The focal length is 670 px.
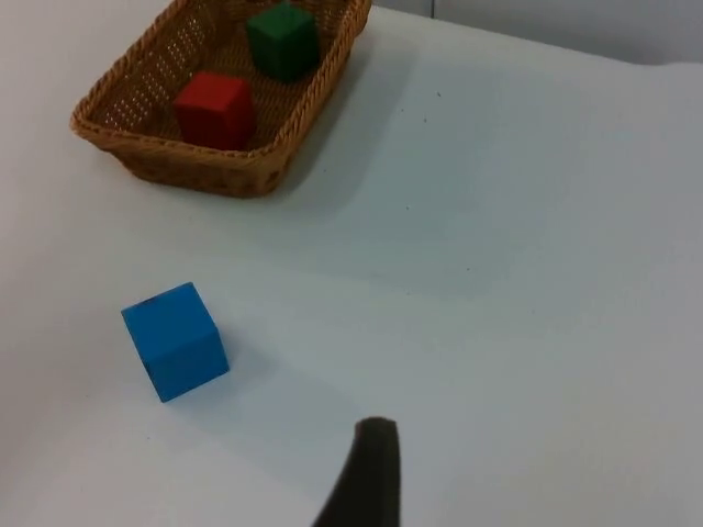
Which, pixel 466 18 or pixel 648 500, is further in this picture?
pixel 466 18

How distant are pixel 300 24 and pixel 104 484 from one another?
1.472 feet

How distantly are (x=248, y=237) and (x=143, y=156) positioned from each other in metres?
0.112

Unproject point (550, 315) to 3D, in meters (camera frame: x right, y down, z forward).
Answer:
(0.145, 0.024, 0.485)

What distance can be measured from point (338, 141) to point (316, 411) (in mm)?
288

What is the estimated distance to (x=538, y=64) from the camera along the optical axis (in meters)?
0.695

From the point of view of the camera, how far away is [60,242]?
55.9cm

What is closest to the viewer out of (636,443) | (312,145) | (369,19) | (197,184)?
(636,443)

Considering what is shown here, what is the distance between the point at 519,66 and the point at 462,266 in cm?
28.6

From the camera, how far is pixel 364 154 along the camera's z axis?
61.5cm

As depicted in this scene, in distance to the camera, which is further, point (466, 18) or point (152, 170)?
point (466, 18)

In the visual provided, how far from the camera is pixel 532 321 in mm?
483

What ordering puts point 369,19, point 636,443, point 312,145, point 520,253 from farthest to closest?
point 369,19 → point 312,145 → point 520,253 → point 636,443

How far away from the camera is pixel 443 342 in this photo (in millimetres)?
474

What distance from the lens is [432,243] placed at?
53.7 cm

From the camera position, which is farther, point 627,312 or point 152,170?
point 152,170

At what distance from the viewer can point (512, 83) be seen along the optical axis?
2.212 ft

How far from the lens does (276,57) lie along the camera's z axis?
65.2 cm

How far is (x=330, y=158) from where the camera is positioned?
613mm

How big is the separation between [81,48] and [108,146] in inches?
10.89

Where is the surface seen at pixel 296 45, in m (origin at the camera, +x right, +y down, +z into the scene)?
(-0.052, -0.230, 0.652)

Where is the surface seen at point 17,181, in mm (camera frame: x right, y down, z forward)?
(-302, -92, 612)

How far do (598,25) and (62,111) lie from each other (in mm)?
564
